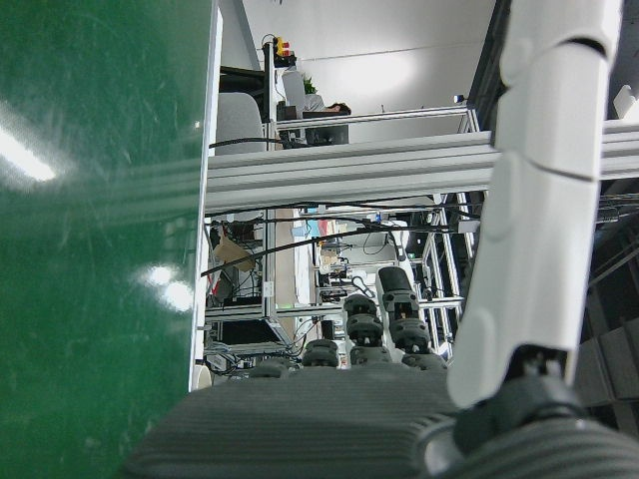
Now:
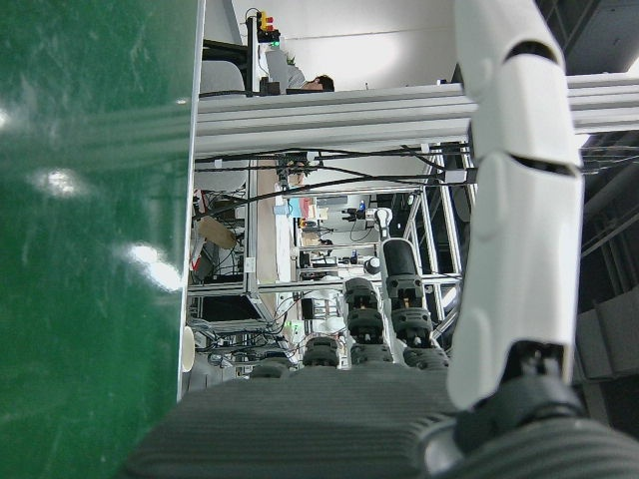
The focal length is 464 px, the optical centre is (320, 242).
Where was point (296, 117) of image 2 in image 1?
[305, 171]
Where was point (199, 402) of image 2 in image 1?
on the gripper
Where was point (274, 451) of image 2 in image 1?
on the gripper
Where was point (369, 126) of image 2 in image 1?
[380, 178]
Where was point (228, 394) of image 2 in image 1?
on the gripper
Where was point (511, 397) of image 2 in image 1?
on the gripper
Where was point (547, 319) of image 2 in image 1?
on the gripper
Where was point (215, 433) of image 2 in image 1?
on the gripper
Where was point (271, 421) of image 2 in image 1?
on the gripper
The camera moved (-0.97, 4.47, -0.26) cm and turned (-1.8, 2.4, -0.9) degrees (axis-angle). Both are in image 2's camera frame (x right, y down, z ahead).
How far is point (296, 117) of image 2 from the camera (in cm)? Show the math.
Same point in image 1: (305, 171)
Lens distortion: small
With the camera's turn undone = (305, 171) rotated by (1.8, -2.4, 0.9) degrees = (287, 155)
Disparity in y = 155 − 117 = 38 px
Pixels from centre = 155 − 242 = -87 px
Depth = (focal length × move down − pixels from centre × move ahead) ÷ disparity = (464 × 4.47 − (-87) × (-0.26)) ÷ 38 = (2074.08 − 22.62) ÷ 38 = 2051.46 ÷ 38 = 54.0 cm
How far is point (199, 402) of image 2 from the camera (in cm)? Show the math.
Same point in image 1: it moves with the camera, so can't triangulate
Depth ≈ 9.3 cm
